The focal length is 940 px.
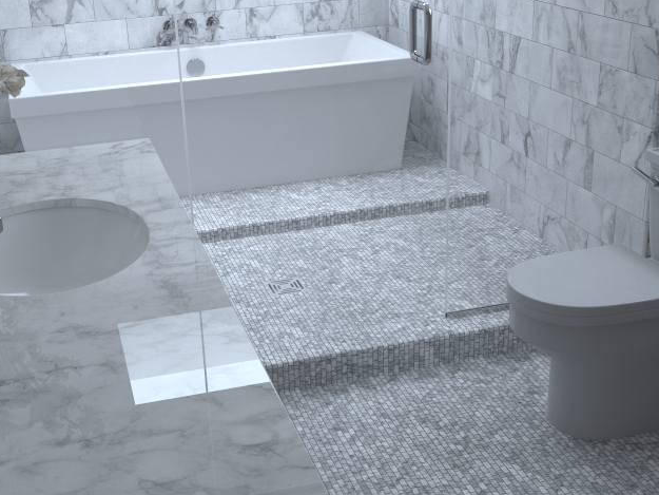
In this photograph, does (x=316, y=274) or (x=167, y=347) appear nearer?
(x=167, y=347)

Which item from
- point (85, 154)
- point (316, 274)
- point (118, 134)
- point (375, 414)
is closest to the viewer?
point (85, 154)

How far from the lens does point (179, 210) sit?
2009 mm

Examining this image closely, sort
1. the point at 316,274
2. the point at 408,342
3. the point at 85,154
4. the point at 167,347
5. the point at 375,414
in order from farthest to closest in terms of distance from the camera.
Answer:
the point at 316,274 > the point at 408,342 > the point at 375,414 > the point at 85,154 > the point at 167,347

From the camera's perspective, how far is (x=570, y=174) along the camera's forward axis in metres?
5.65

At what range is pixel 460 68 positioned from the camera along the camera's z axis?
20.0 ft

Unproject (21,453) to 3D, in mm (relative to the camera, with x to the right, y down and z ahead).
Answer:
(-396, 265, 1187)

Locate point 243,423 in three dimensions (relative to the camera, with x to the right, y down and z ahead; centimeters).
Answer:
(-12, 23, 124)

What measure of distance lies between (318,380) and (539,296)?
0.81m

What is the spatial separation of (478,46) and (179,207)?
4302 millimetres

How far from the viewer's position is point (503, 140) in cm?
586

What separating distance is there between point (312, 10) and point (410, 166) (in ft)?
4.46

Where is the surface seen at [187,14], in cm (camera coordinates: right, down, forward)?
(-98, -160, 632)

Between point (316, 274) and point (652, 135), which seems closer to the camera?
point (652, 135)

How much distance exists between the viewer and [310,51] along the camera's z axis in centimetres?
647

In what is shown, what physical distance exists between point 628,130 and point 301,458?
4795mm

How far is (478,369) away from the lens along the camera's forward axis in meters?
3.09

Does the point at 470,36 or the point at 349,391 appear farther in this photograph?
the point at 470,36

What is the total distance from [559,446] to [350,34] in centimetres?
442

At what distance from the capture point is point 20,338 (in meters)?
1.48

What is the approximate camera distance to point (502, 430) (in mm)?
2770

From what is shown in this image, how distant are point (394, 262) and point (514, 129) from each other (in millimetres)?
1250

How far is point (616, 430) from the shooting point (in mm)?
2717
